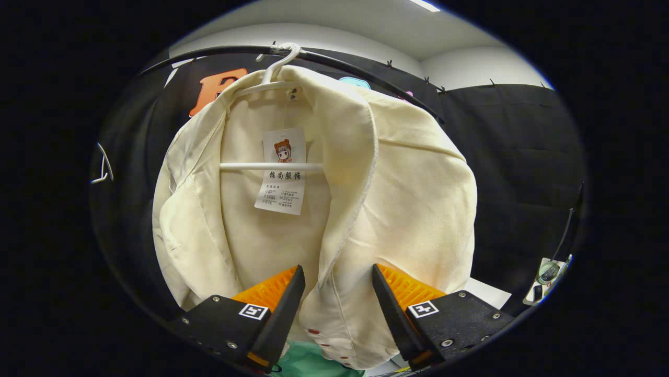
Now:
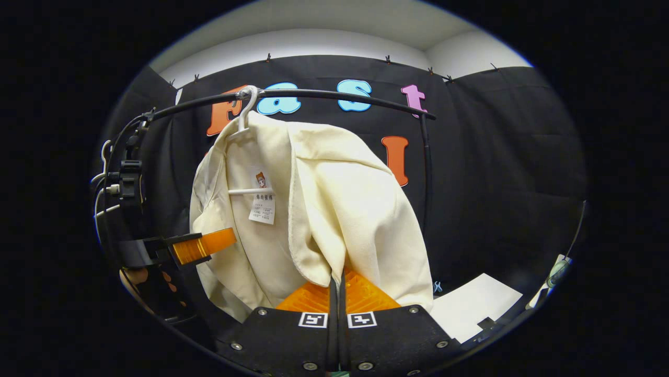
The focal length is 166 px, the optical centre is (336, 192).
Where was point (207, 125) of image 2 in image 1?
[192, 106]
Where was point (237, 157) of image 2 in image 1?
[243, 120]
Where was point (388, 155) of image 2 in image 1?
hidden
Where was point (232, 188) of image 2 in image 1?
[228, 160]
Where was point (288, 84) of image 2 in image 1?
hidden
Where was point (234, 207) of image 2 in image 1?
[225, 189]
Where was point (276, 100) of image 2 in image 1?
hidden
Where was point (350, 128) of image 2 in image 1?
hidden
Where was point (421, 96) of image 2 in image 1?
hidden
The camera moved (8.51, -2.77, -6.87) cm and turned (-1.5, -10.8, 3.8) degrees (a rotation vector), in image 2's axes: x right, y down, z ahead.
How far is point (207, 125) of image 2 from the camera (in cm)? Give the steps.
Match in image 1: (192, 106)
Lens distortion: too large to triangulate
Depth ≈ 64.4 cm
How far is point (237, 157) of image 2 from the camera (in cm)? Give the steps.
Match in image 1: (243, 120)
Lens distortion: too large to triangulate
Depth ≈ 22.9 cm
